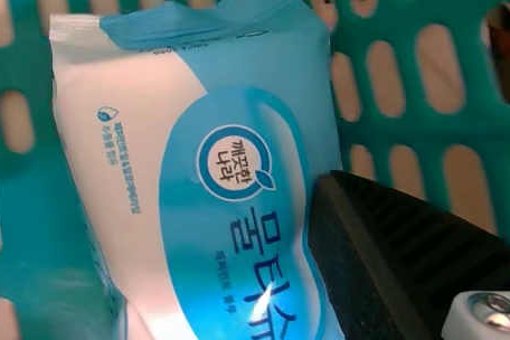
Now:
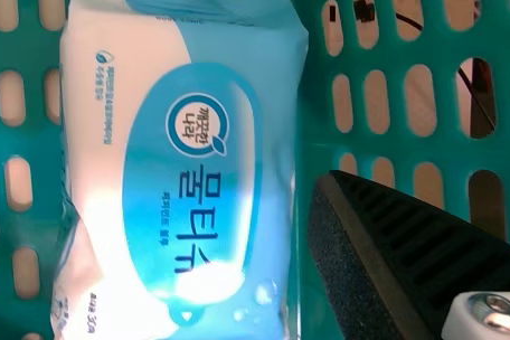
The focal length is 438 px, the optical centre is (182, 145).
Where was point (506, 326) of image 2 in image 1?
on the gripper
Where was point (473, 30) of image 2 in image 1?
out of view
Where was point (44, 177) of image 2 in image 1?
[11, 215]
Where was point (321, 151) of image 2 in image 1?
hidden
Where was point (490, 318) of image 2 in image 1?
on the gripper
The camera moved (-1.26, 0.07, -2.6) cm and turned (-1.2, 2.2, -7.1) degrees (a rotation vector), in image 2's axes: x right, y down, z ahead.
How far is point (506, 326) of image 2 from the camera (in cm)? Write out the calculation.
In image 1: it moves with the camera, so can't triangulate
Depth by eye ≈ 6.0 cm
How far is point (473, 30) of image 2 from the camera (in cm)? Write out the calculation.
In image 1: out of view, so can't triangulate
Depth by eye ≈ 12.0 cm
